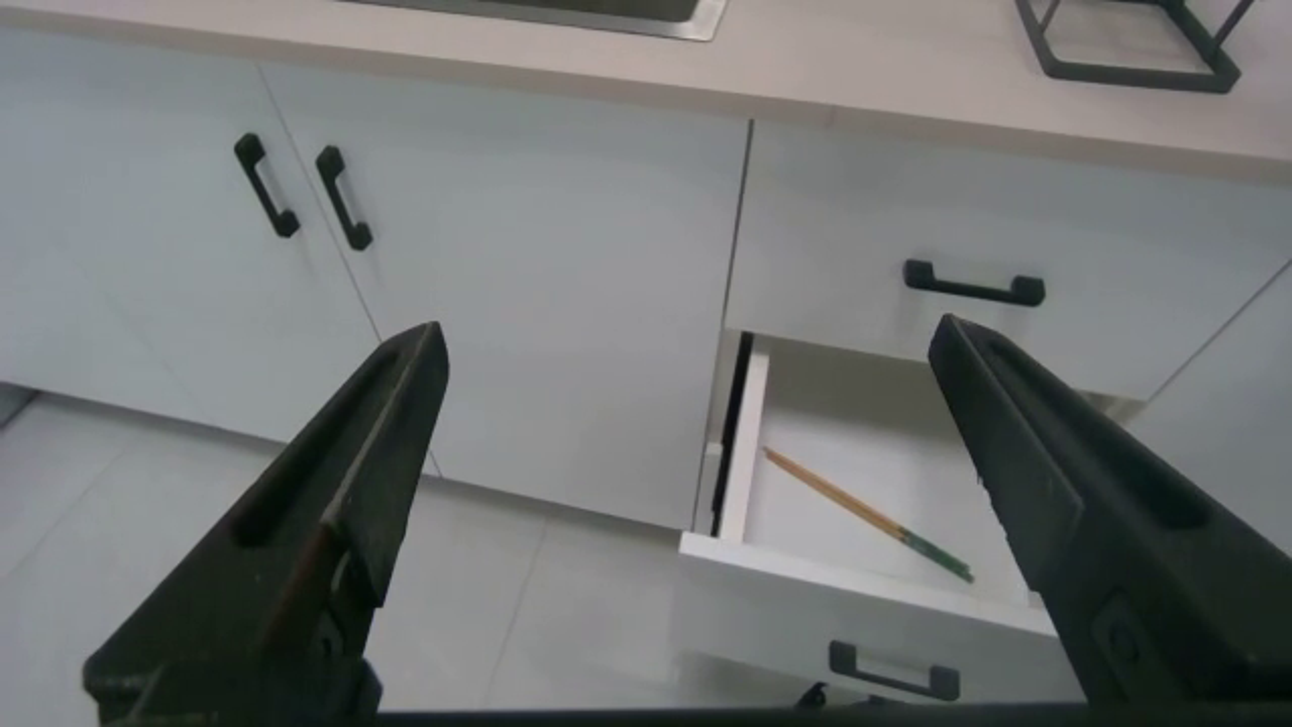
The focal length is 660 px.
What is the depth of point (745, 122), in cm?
45.4
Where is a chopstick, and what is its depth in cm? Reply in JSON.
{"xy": [804, 475], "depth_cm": 72.1}
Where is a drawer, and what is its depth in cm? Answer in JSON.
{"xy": [1155, 249], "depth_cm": 45.7}
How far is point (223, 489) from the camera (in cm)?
110.5
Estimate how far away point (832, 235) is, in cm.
51.0
